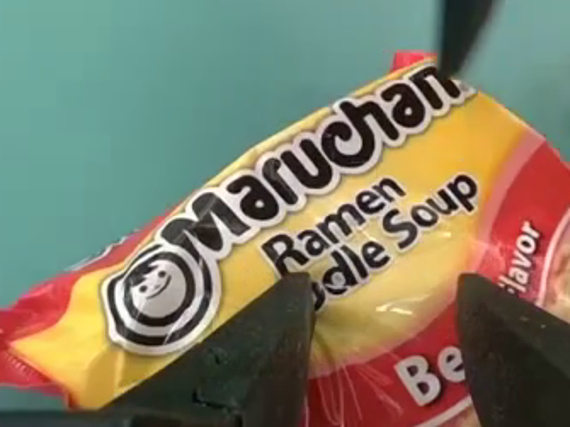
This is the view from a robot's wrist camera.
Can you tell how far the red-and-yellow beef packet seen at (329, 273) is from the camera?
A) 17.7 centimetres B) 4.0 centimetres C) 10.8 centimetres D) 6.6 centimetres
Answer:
C
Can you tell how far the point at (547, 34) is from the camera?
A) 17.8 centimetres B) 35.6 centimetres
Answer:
A
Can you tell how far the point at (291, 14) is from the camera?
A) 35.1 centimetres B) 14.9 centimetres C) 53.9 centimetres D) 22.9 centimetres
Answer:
B
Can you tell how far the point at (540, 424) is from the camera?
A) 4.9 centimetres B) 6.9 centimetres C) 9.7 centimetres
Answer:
B
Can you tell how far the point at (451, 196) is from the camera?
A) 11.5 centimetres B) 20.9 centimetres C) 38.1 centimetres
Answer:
A
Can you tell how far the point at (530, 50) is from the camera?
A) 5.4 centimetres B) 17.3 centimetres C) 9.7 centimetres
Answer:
B
